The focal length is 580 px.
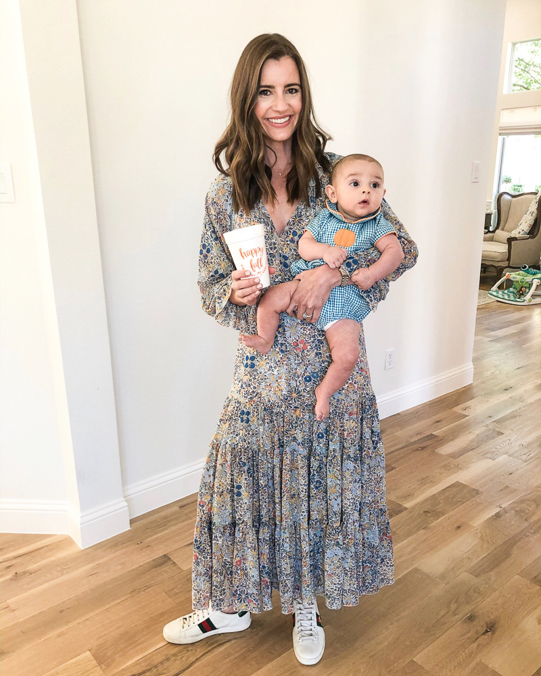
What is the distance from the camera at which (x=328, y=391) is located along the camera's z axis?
1341 mm

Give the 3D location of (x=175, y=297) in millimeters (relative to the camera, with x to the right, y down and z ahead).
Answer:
(-351, -151, 2139)

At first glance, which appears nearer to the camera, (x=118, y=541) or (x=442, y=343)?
(x=118, y=541)

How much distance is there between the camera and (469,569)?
6.25ft

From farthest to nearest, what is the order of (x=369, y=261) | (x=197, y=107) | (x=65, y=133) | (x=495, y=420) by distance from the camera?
1. (x=495, y=420)
2. (x=197, y=107)
3. (x=65, y=133)
4. (x=369, y=261)

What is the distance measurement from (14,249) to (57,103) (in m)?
0.47

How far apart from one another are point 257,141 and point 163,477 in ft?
4.72

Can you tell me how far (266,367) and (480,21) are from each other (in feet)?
8.20

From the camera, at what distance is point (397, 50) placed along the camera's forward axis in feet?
8.48

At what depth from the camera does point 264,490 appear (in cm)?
141

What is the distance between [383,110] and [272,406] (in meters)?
1.79

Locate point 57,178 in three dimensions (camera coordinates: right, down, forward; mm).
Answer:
(-633, -476, 1723)

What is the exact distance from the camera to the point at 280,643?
5.26ft

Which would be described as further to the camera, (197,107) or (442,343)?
(442,343)

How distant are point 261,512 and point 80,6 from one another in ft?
5.06

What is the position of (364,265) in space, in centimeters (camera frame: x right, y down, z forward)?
(22, -17, 133)

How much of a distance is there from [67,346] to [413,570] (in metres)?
1.35

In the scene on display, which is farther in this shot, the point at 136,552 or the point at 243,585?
the point at 136,552

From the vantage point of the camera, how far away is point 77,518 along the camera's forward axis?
6.66ft

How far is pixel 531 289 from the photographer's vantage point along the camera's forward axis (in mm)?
5578

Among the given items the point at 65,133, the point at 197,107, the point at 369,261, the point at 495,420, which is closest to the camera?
the point at 369,261

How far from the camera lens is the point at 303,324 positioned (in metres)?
1.36

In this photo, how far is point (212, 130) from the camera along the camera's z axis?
2.08m
